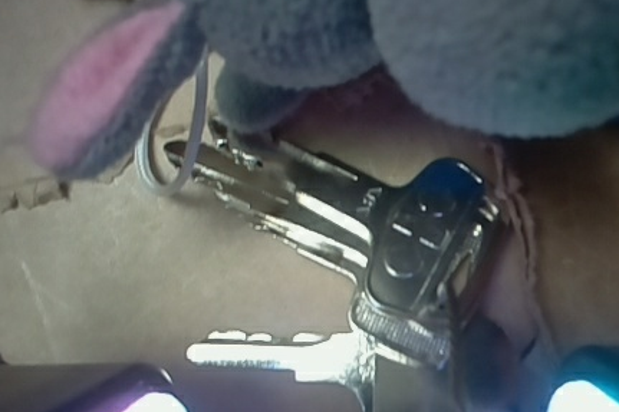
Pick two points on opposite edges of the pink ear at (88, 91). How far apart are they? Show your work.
Physical size ≈ 2.1 cm
Endpoints: (43, 165), (143, 6)
Size in pixels = √((143 - 43)² + (165 - 6)²) = 188 px
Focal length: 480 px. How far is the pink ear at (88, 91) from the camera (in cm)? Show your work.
Distance from the camera = focal length × physical size / size in pixels = 480 × 2.1 / 188 = 5.4 cm
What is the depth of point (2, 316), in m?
0.09
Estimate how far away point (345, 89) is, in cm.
8.7
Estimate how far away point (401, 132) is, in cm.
8.6
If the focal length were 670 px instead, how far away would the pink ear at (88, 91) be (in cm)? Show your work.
Distance from the camera = focal length × physical size / size in pixels = 670 × 2.1 / 188 = 7.5 cm
